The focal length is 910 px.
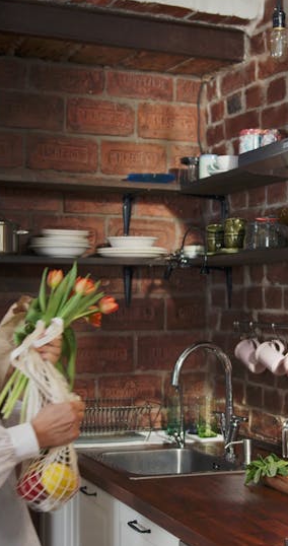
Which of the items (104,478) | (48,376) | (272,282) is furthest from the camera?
(272,282)

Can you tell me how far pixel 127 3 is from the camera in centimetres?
307

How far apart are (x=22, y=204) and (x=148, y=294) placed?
0.60 meters

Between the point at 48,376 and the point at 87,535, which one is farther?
the point at 87,535

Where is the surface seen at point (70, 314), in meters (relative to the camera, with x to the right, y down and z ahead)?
(-0.17, 0.09, 2.09)

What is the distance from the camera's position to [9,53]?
331 cm

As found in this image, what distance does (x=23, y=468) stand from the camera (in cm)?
213

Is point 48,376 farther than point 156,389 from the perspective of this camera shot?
No

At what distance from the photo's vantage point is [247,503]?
226 cm

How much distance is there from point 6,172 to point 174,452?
1.17 meters

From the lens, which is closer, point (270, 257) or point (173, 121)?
point (270, 257)

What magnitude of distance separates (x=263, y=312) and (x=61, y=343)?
1251mm

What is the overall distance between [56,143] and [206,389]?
1117 millimetres

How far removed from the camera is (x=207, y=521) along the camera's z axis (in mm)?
2078

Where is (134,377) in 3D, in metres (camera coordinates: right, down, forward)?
(-0.04, 0.40, 3.49)

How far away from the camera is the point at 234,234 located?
3.07 m

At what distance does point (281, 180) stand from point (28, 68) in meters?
1.03

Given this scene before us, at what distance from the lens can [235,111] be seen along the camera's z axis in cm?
340

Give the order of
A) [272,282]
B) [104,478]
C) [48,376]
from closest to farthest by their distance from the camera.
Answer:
[48,376]
[104,478]
[272,282]

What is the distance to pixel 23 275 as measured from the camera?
3345 mm

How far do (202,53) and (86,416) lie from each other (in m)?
1.39

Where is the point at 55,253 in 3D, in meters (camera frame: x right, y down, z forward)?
(-0.31, -0.07, 3.17)

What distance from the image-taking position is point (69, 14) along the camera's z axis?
10.1 feet
